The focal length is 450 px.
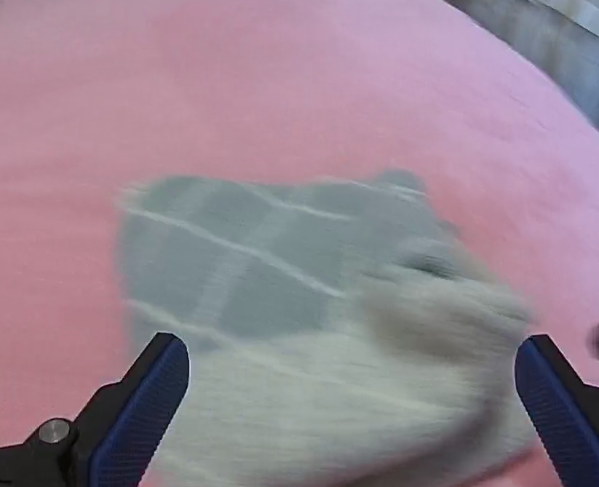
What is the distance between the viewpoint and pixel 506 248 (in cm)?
36.0

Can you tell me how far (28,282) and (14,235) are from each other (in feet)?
0.24

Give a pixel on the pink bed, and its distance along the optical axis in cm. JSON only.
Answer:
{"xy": [277, 75], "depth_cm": 57.4}

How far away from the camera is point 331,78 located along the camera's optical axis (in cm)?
56.2

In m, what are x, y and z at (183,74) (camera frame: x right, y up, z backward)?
(-0.166, 0.233, -0.584)

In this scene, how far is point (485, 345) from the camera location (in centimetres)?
18.6

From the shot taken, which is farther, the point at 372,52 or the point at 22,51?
the point at 22,51

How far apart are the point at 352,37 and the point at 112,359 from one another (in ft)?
1.95

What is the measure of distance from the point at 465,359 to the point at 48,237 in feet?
1.20

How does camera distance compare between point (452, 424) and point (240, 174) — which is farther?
point (240, 174)

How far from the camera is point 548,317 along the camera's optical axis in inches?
12.30

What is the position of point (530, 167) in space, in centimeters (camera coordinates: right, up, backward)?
(25.0, 8.1, -43.8)

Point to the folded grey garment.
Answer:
[321, 366]

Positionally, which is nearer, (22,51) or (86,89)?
(86,89)

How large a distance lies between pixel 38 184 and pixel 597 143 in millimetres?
678

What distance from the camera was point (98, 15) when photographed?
82.6cm

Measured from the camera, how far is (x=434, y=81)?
1.848ft

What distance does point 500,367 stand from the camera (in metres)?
0.19

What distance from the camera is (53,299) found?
0.33m
